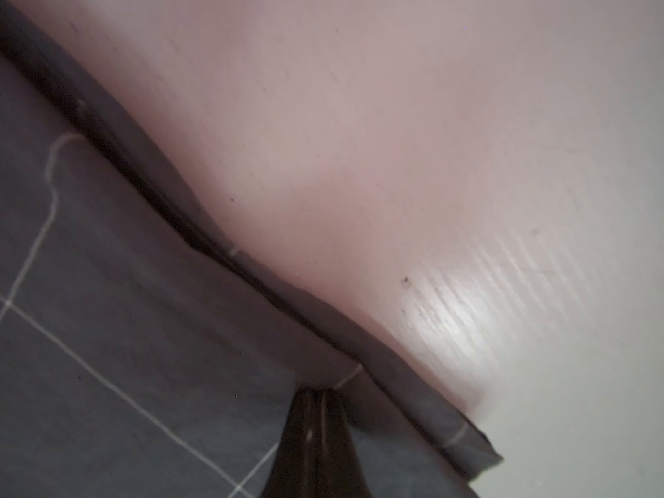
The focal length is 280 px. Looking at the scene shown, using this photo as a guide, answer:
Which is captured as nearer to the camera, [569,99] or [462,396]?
[569,99]

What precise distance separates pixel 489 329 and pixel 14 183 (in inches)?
6.30

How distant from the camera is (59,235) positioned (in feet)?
0.279

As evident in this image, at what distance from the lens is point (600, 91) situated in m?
0.080

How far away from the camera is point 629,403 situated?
10.1cm

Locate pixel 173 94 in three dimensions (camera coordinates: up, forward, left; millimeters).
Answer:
(44, 83, 48)

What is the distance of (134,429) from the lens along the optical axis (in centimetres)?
10.1

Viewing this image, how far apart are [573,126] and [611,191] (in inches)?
0.87

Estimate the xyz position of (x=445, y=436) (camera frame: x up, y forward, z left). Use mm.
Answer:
(-63, 102, -41)

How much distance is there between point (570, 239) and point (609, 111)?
0.034 metres

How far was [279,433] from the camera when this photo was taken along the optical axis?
0.101m

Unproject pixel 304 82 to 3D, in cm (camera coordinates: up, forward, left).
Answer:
(4.5, 8.1, 0.8)

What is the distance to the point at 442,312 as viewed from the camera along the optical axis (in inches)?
3.77

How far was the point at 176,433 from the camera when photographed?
0.334 feet

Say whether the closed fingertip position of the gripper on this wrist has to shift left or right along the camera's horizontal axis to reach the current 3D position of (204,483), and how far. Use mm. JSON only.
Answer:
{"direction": "left", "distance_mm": 48}

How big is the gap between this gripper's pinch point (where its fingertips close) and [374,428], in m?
0.018

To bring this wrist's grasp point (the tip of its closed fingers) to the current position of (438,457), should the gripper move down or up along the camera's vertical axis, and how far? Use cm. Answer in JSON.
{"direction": "down", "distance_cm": 2.0}

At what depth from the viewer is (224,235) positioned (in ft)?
0.298

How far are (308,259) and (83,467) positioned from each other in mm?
117

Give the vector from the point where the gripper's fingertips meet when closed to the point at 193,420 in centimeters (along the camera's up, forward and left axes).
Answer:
(-0.8, 0.5, 4.9)

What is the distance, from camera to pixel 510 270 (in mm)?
92

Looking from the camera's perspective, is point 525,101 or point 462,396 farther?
point 462,396

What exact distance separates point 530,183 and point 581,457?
9.9cm
